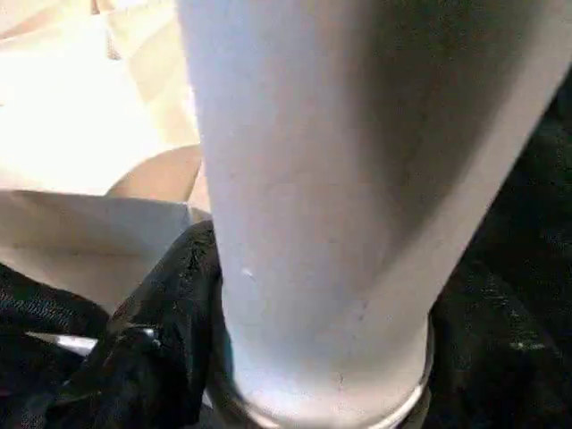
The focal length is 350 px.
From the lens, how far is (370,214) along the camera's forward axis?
0.155 ft

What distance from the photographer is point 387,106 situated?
0.039 meters

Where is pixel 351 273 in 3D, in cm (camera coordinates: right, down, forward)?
(1.0, 0.9, 5.4)

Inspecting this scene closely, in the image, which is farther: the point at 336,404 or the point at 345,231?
the point at 336,404

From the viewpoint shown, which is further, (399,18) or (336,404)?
(336,404)

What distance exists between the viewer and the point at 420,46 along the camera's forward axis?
0.115 ft

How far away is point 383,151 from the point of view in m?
0.042

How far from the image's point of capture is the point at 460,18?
34 millimetres

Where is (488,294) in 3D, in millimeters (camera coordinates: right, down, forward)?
(42, 16, 73)

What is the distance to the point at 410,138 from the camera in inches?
1.61

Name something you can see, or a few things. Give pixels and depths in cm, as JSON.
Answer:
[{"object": "leg", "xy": [314, 178], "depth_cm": 4.5}]

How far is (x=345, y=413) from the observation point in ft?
0.248

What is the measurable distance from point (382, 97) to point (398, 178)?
0.42 inches

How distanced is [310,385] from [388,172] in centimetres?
5.2

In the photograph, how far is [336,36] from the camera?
0.035 metres

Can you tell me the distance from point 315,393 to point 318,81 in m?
0.064
